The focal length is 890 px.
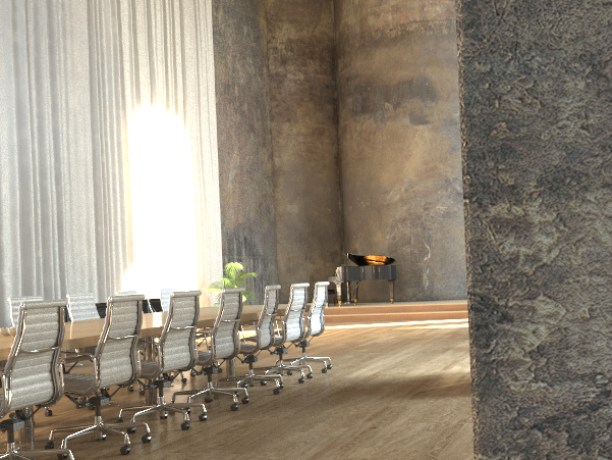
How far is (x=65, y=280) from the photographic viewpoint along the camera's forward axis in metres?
14.3

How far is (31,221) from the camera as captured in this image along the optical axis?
13.6m

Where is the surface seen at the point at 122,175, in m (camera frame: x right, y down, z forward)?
(-3.25, -0.95, 16.23)

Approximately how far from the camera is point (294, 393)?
27.5 ft

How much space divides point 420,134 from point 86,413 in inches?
641

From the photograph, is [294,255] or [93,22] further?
[294,255]

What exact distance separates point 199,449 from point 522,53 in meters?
4.94

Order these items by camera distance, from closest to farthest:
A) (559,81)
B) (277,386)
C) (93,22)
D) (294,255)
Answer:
(559,81) < (277,386) < (93,22) < (294,255)

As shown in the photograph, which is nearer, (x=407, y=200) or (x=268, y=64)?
(x=407, y=200)

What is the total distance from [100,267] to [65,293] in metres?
1.20

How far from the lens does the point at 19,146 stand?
13.6 m

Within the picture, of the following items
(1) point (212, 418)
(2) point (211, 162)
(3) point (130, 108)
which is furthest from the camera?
(2) point (211, 162)

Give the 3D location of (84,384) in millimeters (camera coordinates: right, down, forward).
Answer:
(-1467, 1021, 5961)

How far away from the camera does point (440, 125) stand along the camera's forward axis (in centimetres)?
2266

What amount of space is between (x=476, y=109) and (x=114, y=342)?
16.3 ft

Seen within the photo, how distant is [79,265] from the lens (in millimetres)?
14805

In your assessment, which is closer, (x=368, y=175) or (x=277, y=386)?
(x=277, y=386)

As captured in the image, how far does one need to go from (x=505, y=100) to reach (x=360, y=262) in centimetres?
2105

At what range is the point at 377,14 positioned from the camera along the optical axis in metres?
23.3

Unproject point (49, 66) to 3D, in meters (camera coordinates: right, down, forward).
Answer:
(-4.01, -2.54, 14.46)

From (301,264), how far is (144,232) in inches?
312

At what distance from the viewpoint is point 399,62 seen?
22990 millimetres

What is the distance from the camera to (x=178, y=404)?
22.6 ft
